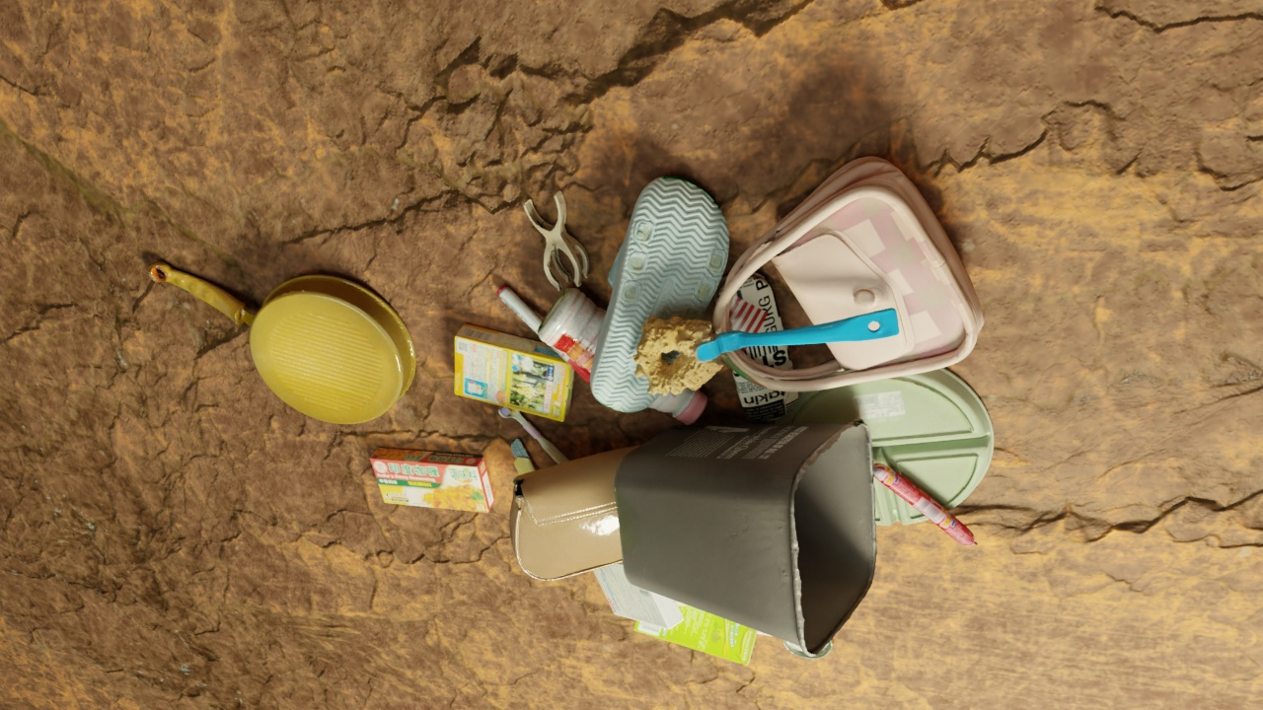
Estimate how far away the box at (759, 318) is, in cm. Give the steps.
Opposite edges: (745, 282), (775, 418)
Real size ≈ 14.6 cm
Apparent size = sqrt((775 - 745)^2 + (418 - 282)^2) = 139 px
Focal length ≈ 910 px
Distance from the camera = focal length * real size / apparent size = 910 * 14.6 / 139 = 95.6 cm
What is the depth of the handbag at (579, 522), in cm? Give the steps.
Opposite edges: (568, 460), (568, 577)
Real size ≈ 13.8 cm
Apparent size = 577 - 460 = 117 px
Distance from the camera = focal length * real size / apparent size = 910 * 13.8 / 117 = 107.3 cm
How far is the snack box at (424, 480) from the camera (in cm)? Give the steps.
Opposite edges: (374, 474), (491, 484)
Real size ≈ 15.4 cm
Apparent size = sqrt((491 - 374)^2 + (484 - 474)^2) = 117 px
Distance from the camera = focal length * real size / apparent size = 910 * 15.4 / 117 = 119.8 cm
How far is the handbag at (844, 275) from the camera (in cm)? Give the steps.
Opposite edges: (712, 314), (983, 316)
Real size ≈ 25.4 cm
Apparent size = sqrt((983 - 712)^2 + (316 - 314)^2) = 271 px
Distance from the camera = focal length * real size / apparent size = 910 * 25.4 / 271 = 85.3 cm
